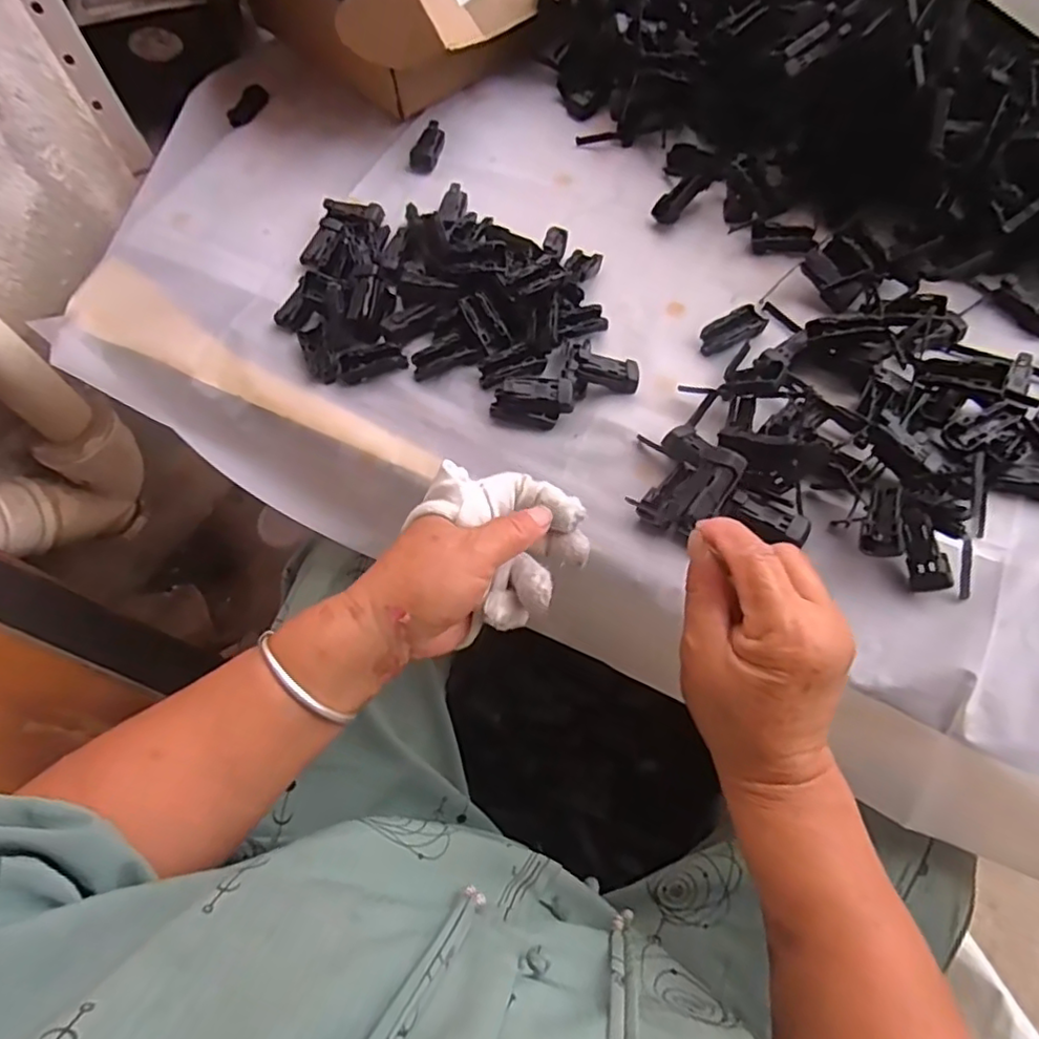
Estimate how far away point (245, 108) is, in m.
0.607
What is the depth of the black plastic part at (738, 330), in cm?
46.0
